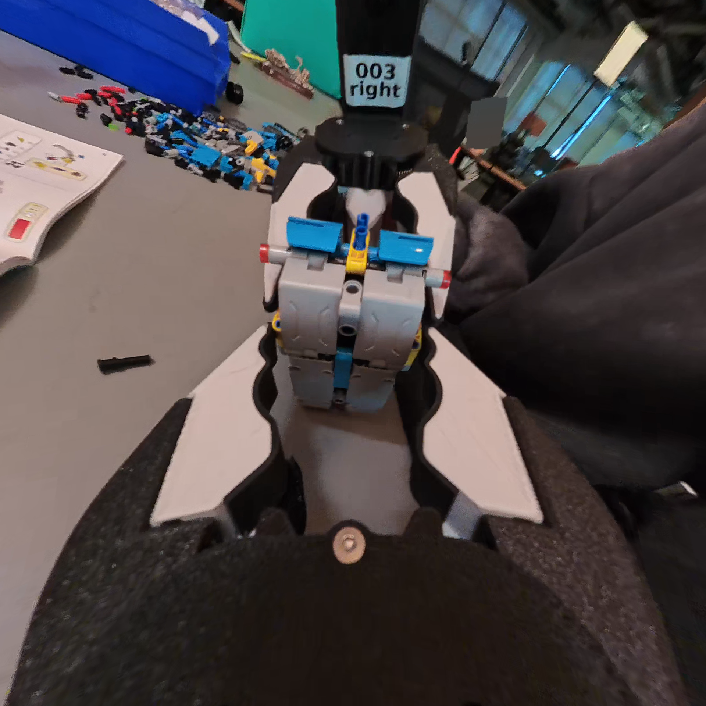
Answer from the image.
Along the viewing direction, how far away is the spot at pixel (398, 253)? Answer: approximately 4.7 inches
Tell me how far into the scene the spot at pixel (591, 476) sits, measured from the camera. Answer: approximately 8.1 inches
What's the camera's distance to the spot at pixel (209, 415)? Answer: approximately 3.2 inches
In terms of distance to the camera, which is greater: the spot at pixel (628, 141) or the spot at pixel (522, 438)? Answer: the spot at pixel (628, 141)
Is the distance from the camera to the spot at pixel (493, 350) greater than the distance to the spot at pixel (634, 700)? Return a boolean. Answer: true
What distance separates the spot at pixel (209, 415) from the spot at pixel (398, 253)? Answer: approximately 3.6 inches
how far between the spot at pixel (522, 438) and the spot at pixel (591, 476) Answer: approximately 7.4 inches
